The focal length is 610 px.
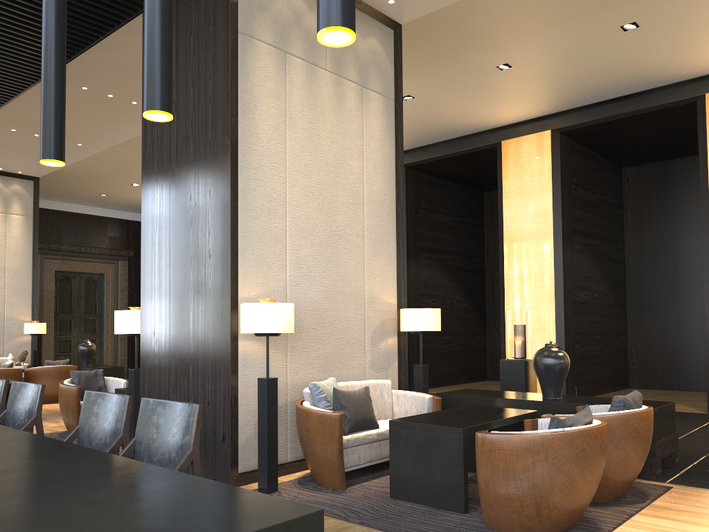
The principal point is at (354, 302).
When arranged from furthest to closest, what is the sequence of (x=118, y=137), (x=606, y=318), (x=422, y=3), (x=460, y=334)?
1. (x=460, y=334)
2. (x=606, y=318)
3. (x=118, y=137)
4. (x=422, y=3)

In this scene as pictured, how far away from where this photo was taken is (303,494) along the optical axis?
4194 millimetres

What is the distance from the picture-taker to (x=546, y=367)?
205 inches

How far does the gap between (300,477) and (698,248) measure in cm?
904

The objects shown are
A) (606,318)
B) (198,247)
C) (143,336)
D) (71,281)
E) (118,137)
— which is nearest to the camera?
(198,247)

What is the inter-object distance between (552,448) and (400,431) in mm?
1139

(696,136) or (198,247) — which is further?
(696,136)

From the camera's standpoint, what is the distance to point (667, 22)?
6580mm

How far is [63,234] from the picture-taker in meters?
15.3

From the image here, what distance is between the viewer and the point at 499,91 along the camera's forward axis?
843cm

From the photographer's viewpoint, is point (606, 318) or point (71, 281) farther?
point (71, 281)

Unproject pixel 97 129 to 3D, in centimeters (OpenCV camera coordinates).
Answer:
(-389, -260, 926)

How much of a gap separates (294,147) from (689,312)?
28.4ft

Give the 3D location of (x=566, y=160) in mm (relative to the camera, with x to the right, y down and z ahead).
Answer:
(3311, -2214, 9563)

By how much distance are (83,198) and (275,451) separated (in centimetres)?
1276

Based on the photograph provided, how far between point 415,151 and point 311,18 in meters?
6.11

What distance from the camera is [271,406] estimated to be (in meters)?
4.28

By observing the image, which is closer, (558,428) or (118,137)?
(558,428)

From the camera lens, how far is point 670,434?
4.82 metres

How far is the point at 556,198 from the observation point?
9.37 meters

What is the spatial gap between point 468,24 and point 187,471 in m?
5.81

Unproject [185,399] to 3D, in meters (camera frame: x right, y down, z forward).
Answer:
(-1.32, 0.76, 4.79)

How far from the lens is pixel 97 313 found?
16098mm
